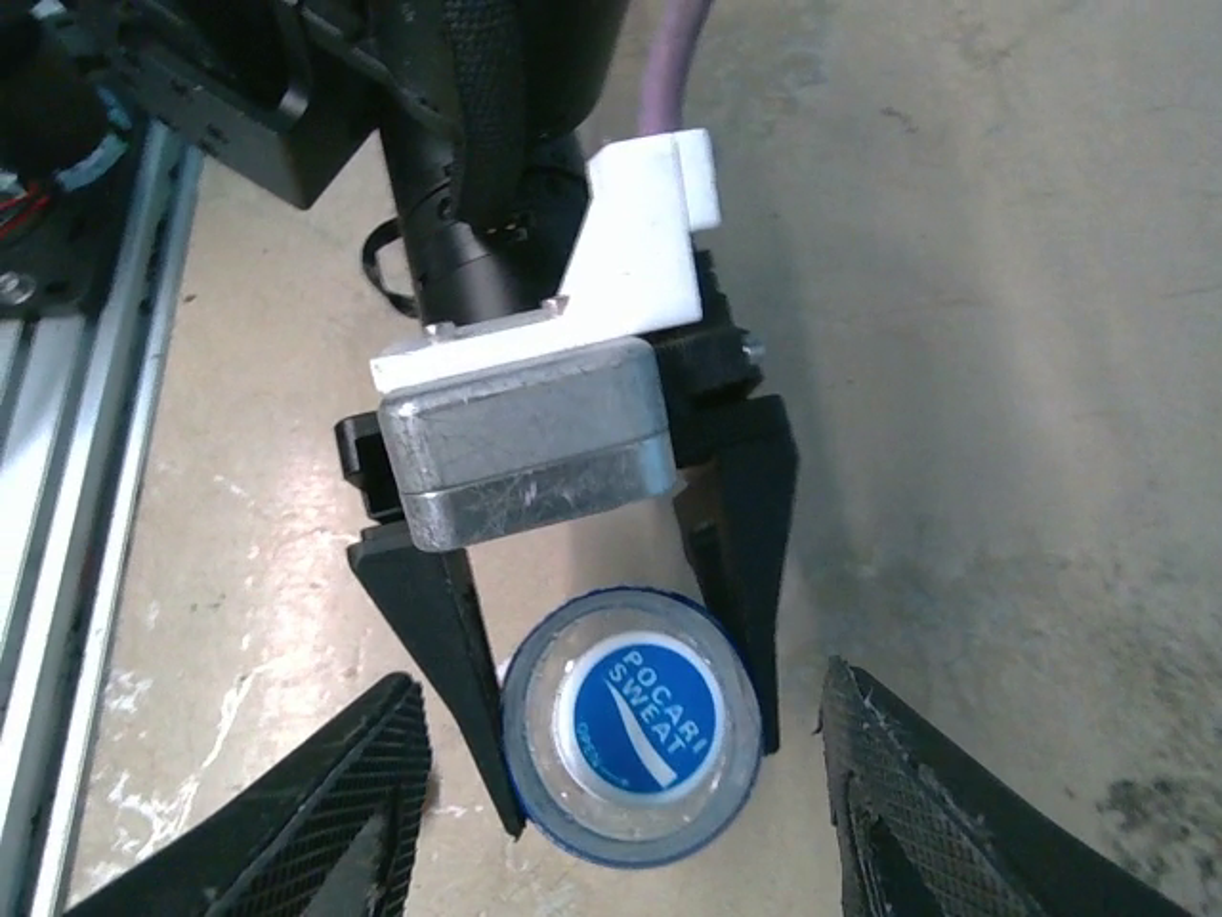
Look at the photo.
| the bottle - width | 2 in |
